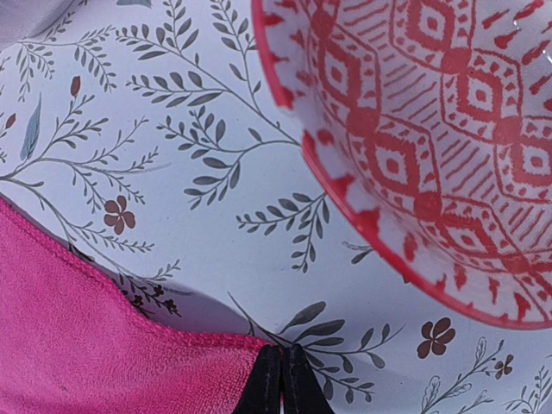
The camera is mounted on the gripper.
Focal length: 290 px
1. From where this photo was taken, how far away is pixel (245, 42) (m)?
0.096
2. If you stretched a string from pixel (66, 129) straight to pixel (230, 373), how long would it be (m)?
0.119
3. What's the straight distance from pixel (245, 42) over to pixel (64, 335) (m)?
0.145
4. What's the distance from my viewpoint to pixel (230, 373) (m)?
0.094
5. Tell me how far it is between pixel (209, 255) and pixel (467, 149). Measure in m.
0.093
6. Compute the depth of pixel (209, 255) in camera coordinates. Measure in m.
0.097
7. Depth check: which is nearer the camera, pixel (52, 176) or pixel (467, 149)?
pixel (467, 149)
